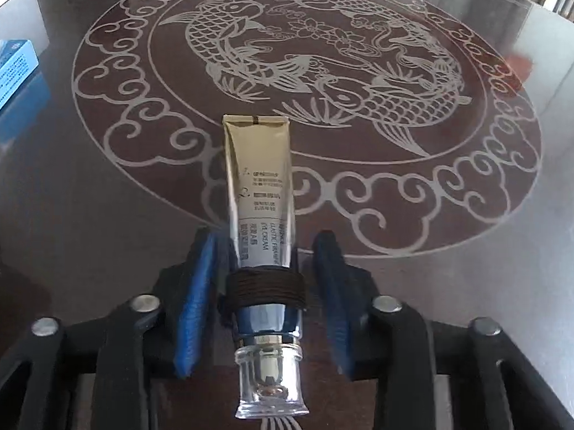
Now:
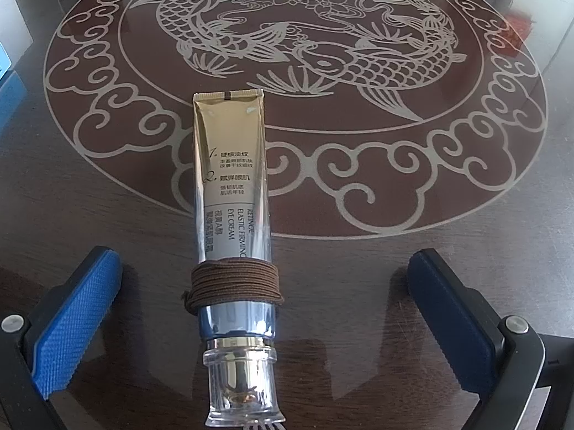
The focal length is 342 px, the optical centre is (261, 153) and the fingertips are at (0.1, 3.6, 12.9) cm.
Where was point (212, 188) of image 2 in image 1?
[246, 203]
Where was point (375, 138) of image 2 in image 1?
[388, 169]
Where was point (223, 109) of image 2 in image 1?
[252, 132]
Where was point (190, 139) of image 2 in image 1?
[220, 157]
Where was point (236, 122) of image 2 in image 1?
[264, 145]
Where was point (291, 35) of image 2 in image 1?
[313, 67]
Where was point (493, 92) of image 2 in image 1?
[493, 134]
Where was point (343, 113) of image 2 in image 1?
[360, 145]
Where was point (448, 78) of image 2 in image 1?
[454, 119]
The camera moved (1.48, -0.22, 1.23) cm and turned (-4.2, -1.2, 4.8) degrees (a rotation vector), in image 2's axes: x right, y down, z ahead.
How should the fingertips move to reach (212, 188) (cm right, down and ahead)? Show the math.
Same point in image 1: (246, 203)
Lens distortion: small
With the camera's turn undone = (246, 203) rotated by (4.2, 1.2, -4.8) degrees = (256, 178)
Disparity in x = 256 − 212 = 44 px
Pixels from centre = 256 − 261 = -5 px
Depth = (focal length × move right − pixels from centre × move ahead) ÷ disparity = (342 × 1.48 − (-5) × 1.23) ÷ 44 = (506.16 − (-6.15)) ÷ 44 = 512.31 ÷ 44 = 11.6 cm
Right of the camera = (x − centre x) × depth ÷ focal length = (212 − 261) × 11.6 ÷ 342 = -1.7 cm
Down from the camera = (y − centre y) × depth ÷ focal length = (188 − 153) × 11.6 ÷ 342 = 1.2 cm
Offset = (right, down, depth) − fingertips = (-1.7, 1.2, 11.6) − (0.1, 3.6, 12.9) = (-1.8, -2.4, -1.3) cm
Between the fingers? no
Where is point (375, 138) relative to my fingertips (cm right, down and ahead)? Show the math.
Same point in image 1: (388, 169)
Lens distortion: too large to triangulate
Estimated depth ≈ 14.9 cm
Right of the camera ≈ 5.2 cm
Down from the camera ≈ -0.7 cm
Offset = (right, down, depth) − fingertips = (5.2, -0.7, 14.9) − (0.1, 3.6, 12.9) = (5.1, -4.3, 2.0) cm
Between the fingers? no
